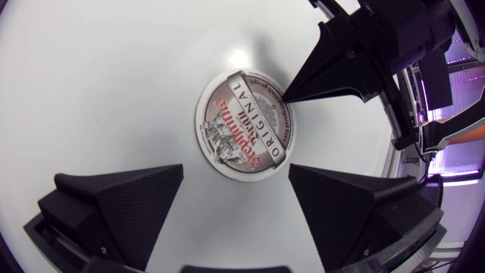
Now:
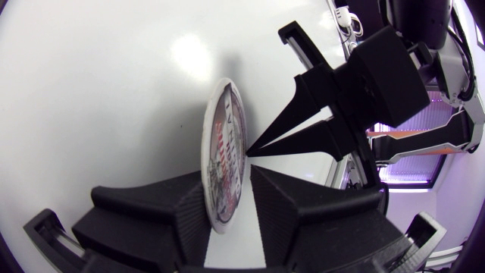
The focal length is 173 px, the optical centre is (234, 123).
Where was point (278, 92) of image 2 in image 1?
hidden
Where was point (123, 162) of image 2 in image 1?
[222, 153]
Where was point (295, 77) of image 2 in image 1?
moved
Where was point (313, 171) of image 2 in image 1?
[370, 161]
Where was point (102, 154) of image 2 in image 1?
[204, 148]
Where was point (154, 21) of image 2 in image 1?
[229, 43]
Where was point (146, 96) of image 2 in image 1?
[236, 102]
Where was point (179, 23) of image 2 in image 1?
[248, 42]
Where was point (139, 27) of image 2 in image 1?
[219, 49]
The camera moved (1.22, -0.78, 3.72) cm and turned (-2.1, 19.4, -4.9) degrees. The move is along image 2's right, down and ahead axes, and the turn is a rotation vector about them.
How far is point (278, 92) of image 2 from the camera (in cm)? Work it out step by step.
Same point in image 1: hidden, so can't triangulate
Depth ≈ 20.7 cm
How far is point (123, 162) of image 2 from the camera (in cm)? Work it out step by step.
Same point in image 1: (222, 153)
Lens distortion: too large to triangulate
Depth ≈ 8.9 cm
